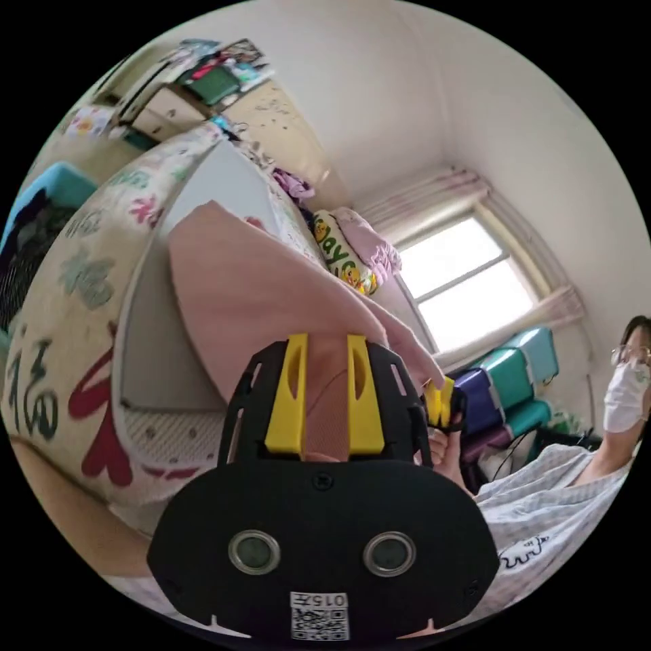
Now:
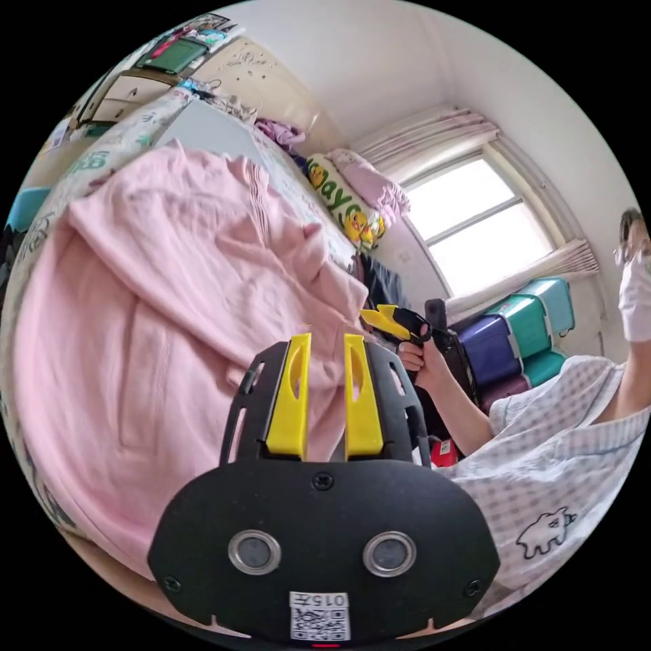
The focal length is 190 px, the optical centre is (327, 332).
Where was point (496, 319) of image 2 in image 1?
[478, 372]
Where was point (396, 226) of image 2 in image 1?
[388, 283]
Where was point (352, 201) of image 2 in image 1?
[348, 258]
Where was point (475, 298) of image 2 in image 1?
[458, 353]
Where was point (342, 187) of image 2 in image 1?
[341, 244]
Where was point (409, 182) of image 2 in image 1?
[403, 242]
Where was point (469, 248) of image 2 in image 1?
[456, 306]
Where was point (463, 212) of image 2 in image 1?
[452, 271]
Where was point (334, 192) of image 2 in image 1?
[333, 248]
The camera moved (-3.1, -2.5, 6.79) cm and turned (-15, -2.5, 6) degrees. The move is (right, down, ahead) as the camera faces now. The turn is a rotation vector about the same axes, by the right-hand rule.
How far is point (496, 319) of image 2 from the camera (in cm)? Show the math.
In image 1: (478, 372)
Lens distortion: too large to triangulate
Depth ≈ 95.4 cm
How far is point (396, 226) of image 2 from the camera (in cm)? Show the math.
In image 1: (388, 283)
Lens distortion: too large to triangulate
Depth ≈ 171.0 cm
